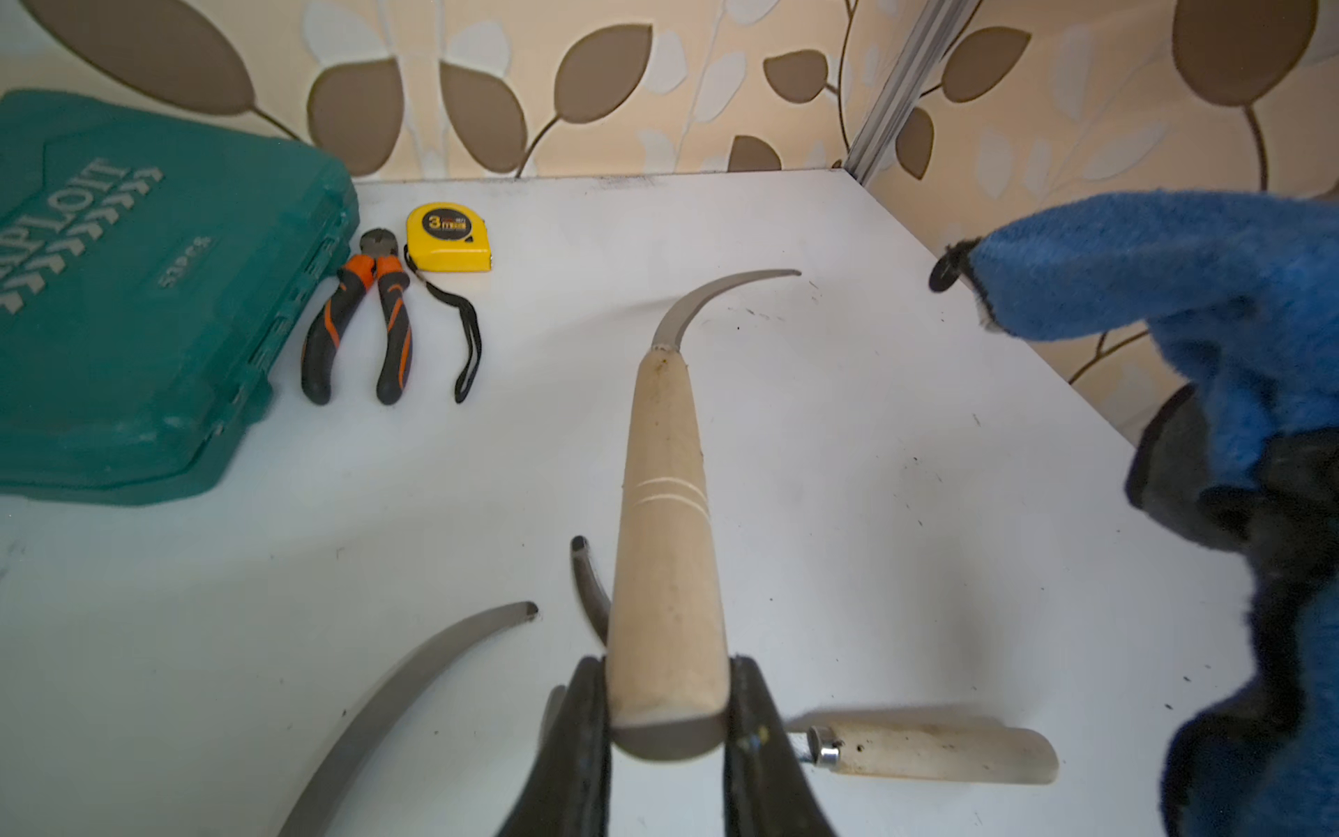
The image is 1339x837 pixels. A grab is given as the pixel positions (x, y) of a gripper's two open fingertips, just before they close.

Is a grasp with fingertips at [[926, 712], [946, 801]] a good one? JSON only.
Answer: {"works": true}

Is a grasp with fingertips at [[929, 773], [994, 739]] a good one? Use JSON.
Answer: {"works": false, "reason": "too_narrow"}

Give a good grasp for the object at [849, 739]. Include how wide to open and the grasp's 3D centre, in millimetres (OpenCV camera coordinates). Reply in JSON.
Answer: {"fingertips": [[908, 704], [933, 810]], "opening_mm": 44, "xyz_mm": [135, 168, 248]}

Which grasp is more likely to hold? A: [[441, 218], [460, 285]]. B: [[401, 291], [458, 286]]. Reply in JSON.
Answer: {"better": "A", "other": "blocked"}

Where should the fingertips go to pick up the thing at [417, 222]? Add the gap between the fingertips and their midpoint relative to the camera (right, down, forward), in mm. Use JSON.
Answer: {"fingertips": [[398, 245], [493, 238]], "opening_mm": 71, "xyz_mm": [-176, -132, 376]}

